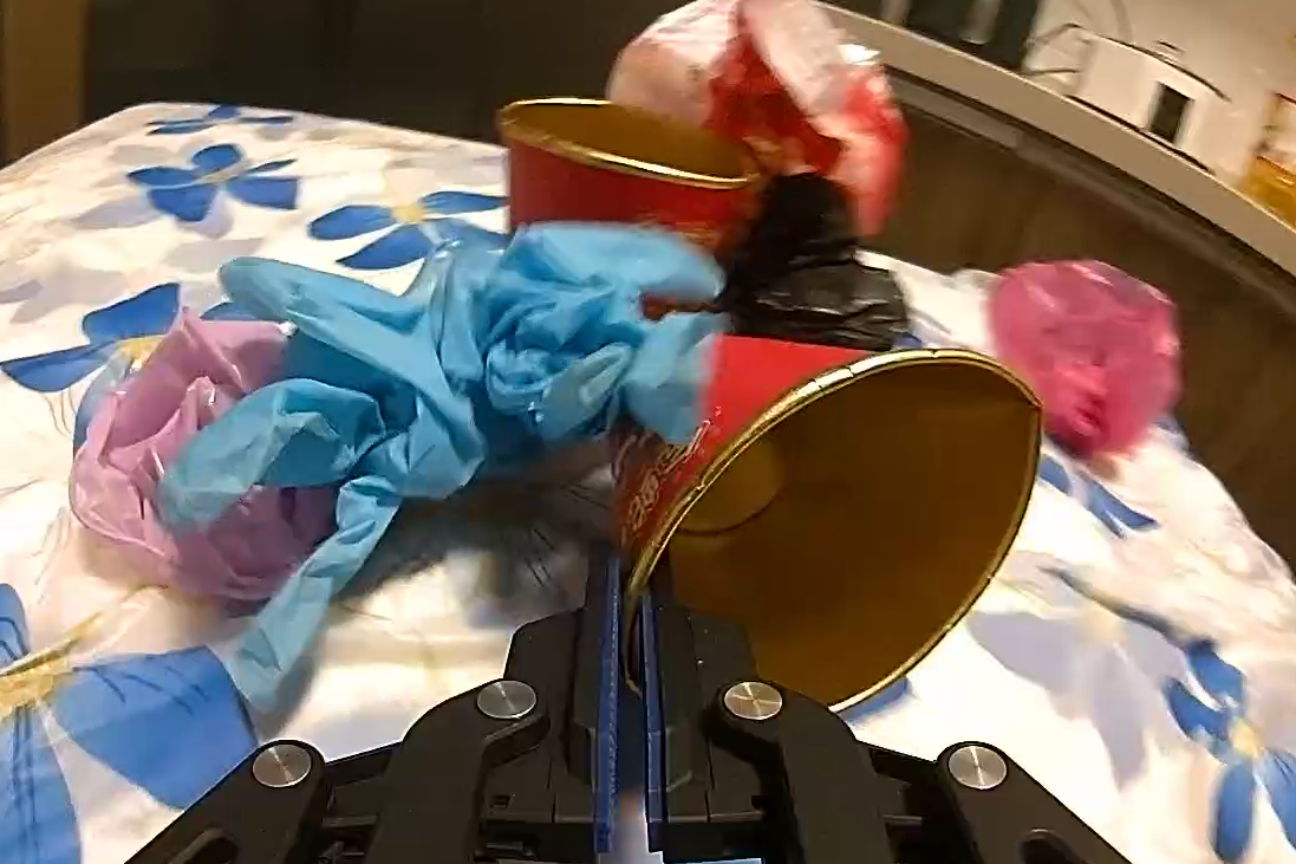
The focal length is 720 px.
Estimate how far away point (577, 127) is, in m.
0.23
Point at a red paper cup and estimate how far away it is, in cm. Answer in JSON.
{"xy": [581, 162], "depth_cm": 18.2}
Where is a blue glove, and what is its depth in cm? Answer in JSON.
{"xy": [509, 353], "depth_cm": 13.7}
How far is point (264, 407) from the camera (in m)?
0.11
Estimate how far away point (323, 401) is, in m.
0.12
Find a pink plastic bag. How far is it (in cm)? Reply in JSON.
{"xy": [1087, 332], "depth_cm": 29.6}
